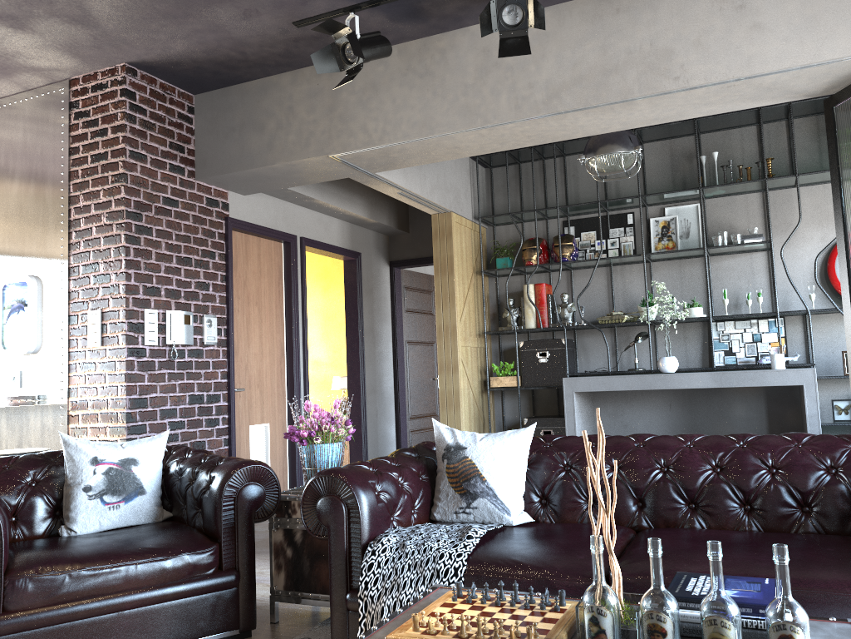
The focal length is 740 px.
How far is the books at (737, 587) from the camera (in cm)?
188.5
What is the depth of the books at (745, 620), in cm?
188.2
